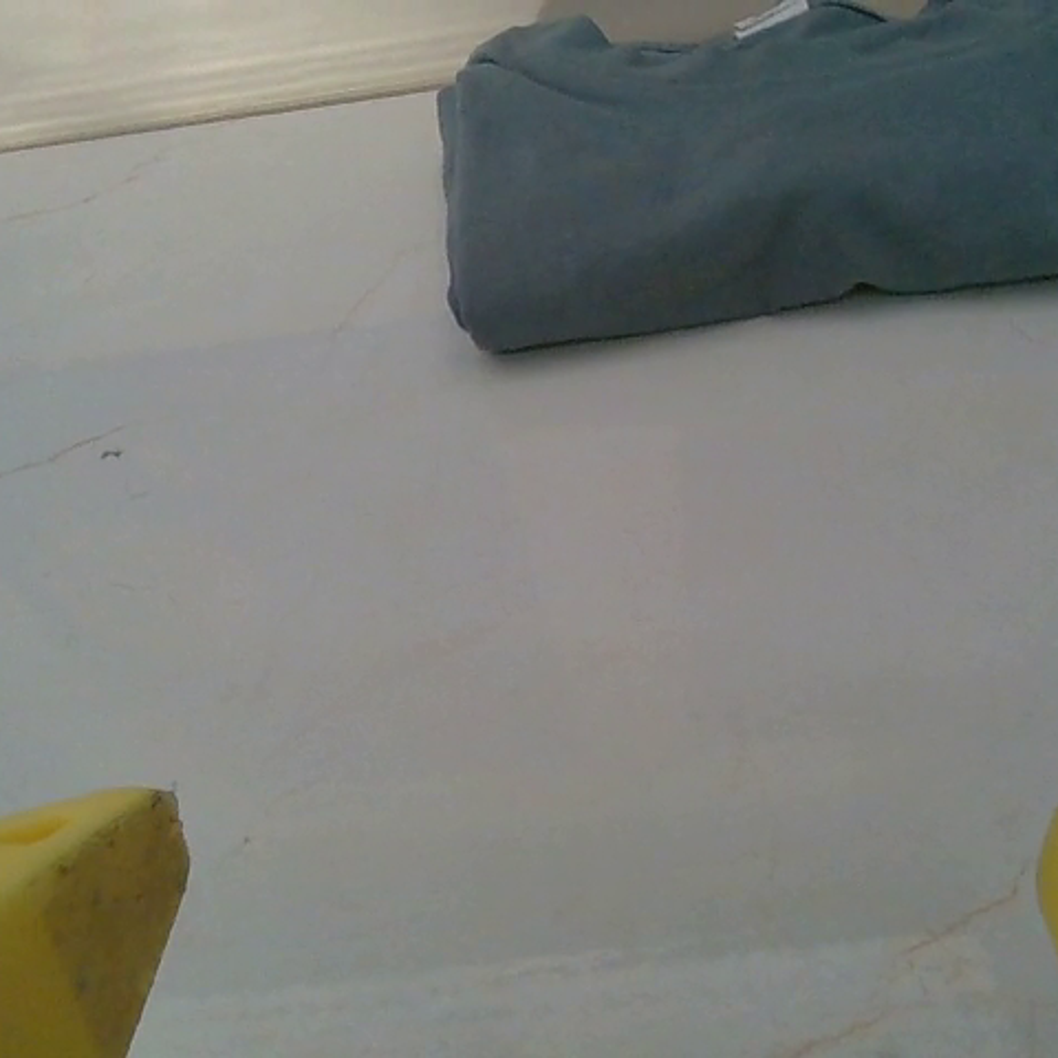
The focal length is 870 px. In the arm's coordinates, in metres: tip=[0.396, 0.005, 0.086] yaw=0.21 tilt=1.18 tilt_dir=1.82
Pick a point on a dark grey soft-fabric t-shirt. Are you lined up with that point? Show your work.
Dark grey soft-fabric t-shirt: pixel (638, 188)
Spot straight below the gripper: (652, 998)
Error right in the image ~ 0.005 m
Error up in the image ~ 0.207 m
Image right, in the arm's axes = (cos(yaw), sin(yaw)) = (cos(0.21), sin(0.21)) = (0.978, 0.208)
Image up, in the arm's axes = (-sin(yaw), cos(yaw)) = (-0.208, 0.978)
Move = error right * image right + error up * image up = 0.005 * (0.978, 0.208) + 0.207 * (-0.208, 0.978) = (-0.038, 0.203) m
Goal = tip + move = (0.396, 0.005) + (-0.038, 0.203) = (0.358, 0.208) m
Length of the move = sqrt((-0.038)**2 + 0.203**2) = 0.207 m
Lined up (within 0.02 m)? 0.207 >= 0.02, so no
